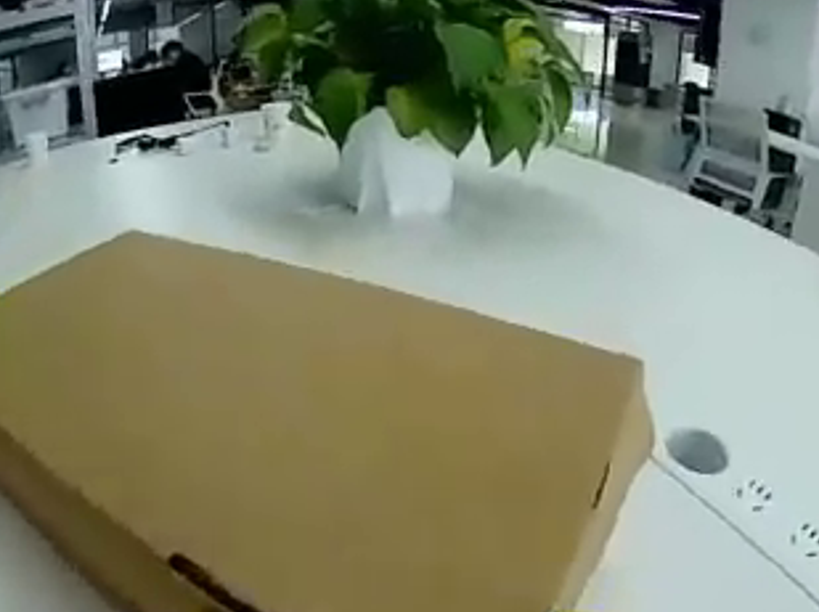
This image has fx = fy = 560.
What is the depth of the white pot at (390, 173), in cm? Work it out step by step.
Actual size ~ 12.4 cm
Edges: (343, 158), (452, 166)
Apparent size = sqrt((452 - 343)**2 + (166 - 158)**2) = 109 px
Distance from the camera = focal length * actual size / apparent size = 560 * 12.4 / 109 = 63.7 cm
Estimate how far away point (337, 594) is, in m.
0.114
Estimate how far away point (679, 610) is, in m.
0.200
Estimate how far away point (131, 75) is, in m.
2.257
